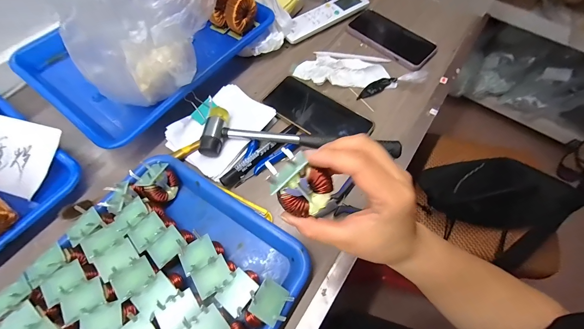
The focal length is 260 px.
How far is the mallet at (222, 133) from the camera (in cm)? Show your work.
Edges: (199, 142), (400, 142)
Real size across the view: about 27.5 cm
Apparent size = 400 - 199 = 201 px
Distance from the camera = focal length * real size / apparent size = 260 * 27.5 / 201 = 35.6 cm
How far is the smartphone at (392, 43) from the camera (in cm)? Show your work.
Edges: (354, 18), (429, 59)
Real size across the view: about 15.7 cm
Apparent size = sqrt((429 - 354)^2 + (59 - 18)^2) = 85 px
Distance from the camera = focal length * real size / apparent size = 260 * 15.7 / 85 = 48.0 cm
